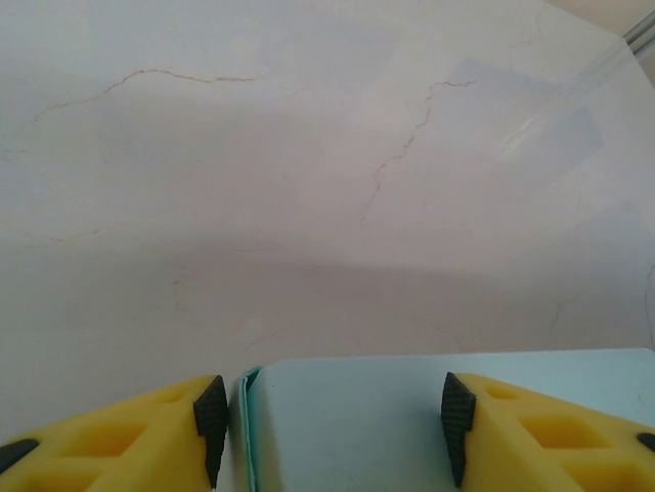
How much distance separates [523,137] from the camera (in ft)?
1.24

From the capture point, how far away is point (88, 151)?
0.20m

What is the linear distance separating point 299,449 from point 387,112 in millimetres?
270

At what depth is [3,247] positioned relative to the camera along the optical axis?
0.535 ft

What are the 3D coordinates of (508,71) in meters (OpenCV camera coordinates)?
(0.190, -0.184, 0.422)

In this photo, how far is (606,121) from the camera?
476mm

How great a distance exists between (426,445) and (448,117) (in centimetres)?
30.2

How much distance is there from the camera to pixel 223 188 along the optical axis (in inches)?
8.59

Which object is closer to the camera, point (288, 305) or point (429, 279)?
point (288, 305)

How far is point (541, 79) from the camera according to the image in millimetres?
449

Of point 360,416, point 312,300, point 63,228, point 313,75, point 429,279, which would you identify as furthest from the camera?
point 313,75

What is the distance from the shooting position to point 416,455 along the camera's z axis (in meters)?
0.09

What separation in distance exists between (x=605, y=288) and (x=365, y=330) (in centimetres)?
23.8

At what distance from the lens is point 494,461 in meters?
0.07

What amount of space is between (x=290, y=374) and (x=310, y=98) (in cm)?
22.4

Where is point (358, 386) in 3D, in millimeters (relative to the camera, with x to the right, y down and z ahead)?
(7, 34, 96)

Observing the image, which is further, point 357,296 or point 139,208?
point 357,296

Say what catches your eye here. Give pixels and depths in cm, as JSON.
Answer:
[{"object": "box", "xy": [348, 420], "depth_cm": 9.0}]
